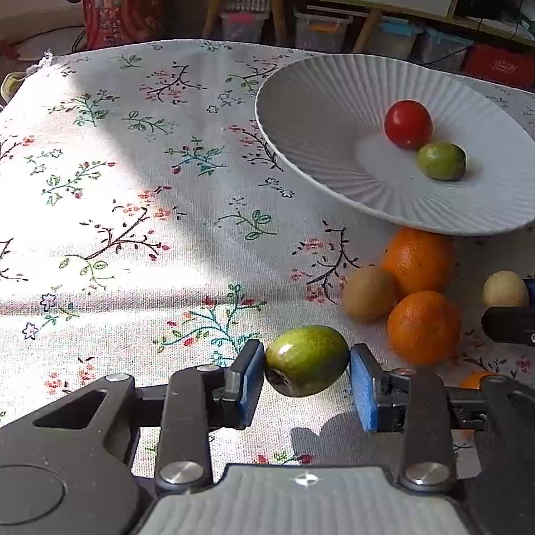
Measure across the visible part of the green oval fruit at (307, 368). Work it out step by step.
Physical size ≈ 2.5 cm
Edge pixels: (307, 326), (307, 396)
Size in the image = 396 - 326 = 70 px
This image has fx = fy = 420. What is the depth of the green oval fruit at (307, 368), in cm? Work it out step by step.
Distance from the camera = focal length × physical size / size in the image = 420 × 2.5 / 70 = 15.0 cm
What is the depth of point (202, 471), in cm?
6.2
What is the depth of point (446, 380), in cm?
19.5
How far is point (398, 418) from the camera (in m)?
0.100
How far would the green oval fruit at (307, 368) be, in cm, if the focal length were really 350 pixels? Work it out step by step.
Distance from the camera = focal length × physical size / size in the image = 350 × 2.5 / 70 = 12.5 cm
